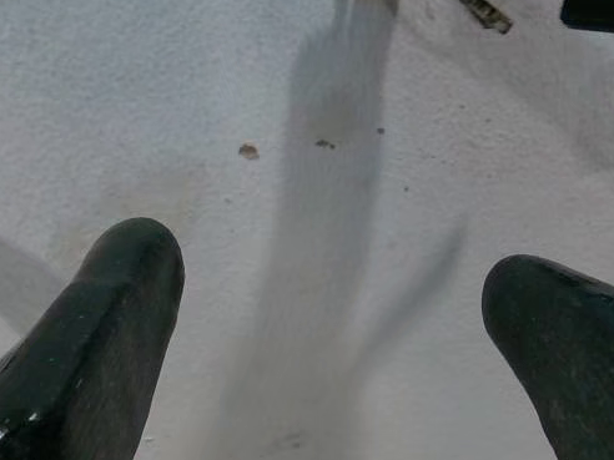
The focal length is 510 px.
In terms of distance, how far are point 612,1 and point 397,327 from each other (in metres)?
0.197

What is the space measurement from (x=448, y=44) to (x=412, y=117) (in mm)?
35

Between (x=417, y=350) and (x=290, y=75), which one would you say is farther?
(x=417, y=350)

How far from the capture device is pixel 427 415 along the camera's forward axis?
0.324 metres

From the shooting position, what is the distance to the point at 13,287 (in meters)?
0.228

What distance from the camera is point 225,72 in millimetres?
210

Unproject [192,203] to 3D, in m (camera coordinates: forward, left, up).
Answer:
(0.231, 0.053, 0.012)

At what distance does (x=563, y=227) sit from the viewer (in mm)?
278

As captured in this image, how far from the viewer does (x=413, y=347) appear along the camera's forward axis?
0.973 feet

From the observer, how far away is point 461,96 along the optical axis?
0.772ft

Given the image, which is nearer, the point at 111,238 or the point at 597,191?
the point at 111,238

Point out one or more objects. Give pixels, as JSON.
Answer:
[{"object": "key blade", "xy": [468, 3]}]

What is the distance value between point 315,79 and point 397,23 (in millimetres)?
42

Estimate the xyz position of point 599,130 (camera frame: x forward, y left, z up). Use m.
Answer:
(0.257, -0.149, 0.051)

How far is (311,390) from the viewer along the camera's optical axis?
0.968 ft

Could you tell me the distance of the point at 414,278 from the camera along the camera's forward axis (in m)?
0.275

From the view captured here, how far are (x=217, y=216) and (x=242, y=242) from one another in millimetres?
19

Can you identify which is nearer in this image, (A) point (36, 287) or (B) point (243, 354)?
(A) point (36, 287)
